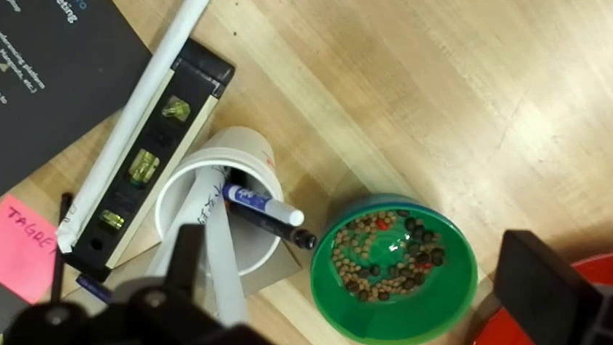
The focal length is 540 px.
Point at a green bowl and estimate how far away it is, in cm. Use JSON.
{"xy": [399, 322], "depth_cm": 42.9}
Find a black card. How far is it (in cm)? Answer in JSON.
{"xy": [1, 55], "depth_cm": 38.3}
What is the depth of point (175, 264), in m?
0.129
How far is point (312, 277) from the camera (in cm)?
40.0
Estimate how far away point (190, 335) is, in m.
0.099
